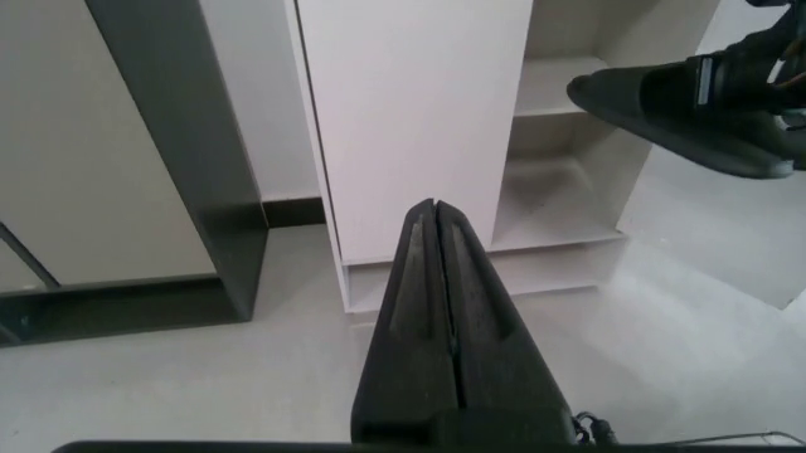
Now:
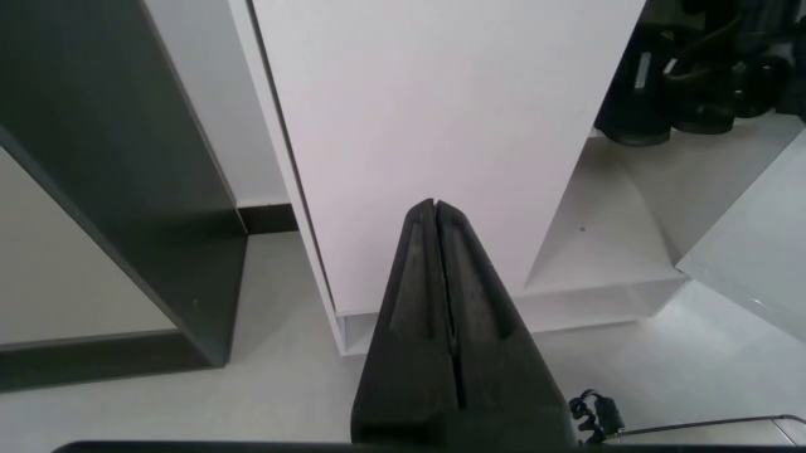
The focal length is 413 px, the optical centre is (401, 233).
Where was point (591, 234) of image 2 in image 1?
[548, 207]
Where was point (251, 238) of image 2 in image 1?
[271, 231]
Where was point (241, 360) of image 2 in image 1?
[262, 319]
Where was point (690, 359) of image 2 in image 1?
[643, 315]
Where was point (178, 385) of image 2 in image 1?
[209, 339]
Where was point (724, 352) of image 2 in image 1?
[672, 310]
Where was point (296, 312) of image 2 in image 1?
[309, 284]
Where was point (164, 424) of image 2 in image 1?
[197, 367]
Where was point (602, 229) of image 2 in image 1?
[557, 204]
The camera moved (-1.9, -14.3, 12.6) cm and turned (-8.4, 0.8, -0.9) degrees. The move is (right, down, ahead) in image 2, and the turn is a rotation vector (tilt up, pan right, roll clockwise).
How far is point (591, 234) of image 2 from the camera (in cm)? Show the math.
Same point in image 1: (548, 207)
Lens distortion: small
With the camera's turn undone = (548, 207) rotated by (8.4, -0.8, 0.9) degrees = (545, 148)
Parallax in y = 148 − 234 = -86 px
Pixels from centre = 148 − 233 = -85 px
Depth = (focal length × move down − pixels from centre × move ahead) ÷ parallax = (413 × (-14.3) − (-85) × 12.6) ÷ (-86) = (-5905.9 − (-1071)) ÷ (-86) = -4834.9 ÷ (-86) = 56.2 cm
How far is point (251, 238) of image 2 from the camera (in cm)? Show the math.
Same point in image 1: (271, 231)
Lens distortion: small
With the camera's turn undone = (271, 231) rotated by (8.4, -0.8, 0.9) degrees = (264, 168)
Parallax in y = 168 − 238 = -70 px
Pixels from centre = 168 − 233 = -65 px
Depth = (focal length × move down − pixels from centre × move ahead) ÷ parallax = (413 × (-14.3) − (-65) × 12.6) ÷ (-70) = (-5905.9 − (-819)) ÷ (-70) = -5086.9 ÷ (-70) = 72.7 cm
